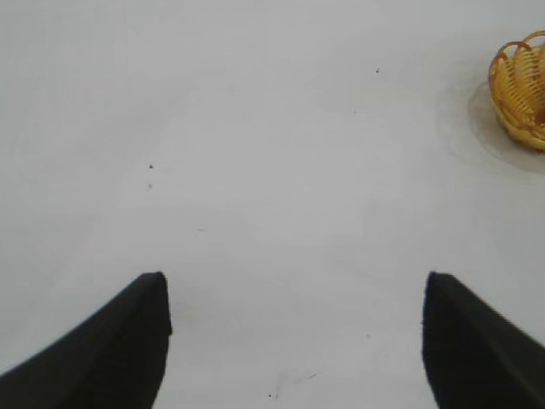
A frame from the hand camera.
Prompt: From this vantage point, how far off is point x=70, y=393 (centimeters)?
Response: 7.3 centimetres

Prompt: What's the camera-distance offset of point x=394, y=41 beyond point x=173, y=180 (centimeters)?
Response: 8.9 centimetres

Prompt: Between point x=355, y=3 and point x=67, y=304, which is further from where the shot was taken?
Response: point x=355, y=3

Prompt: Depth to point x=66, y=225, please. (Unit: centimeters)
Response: 40.4 centimetres

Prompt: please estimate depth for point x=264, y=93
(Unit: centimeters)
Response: 47.7 centimetres

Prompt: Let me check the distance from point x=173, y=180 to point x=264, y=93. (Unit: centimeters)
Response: 12.0 centimetres

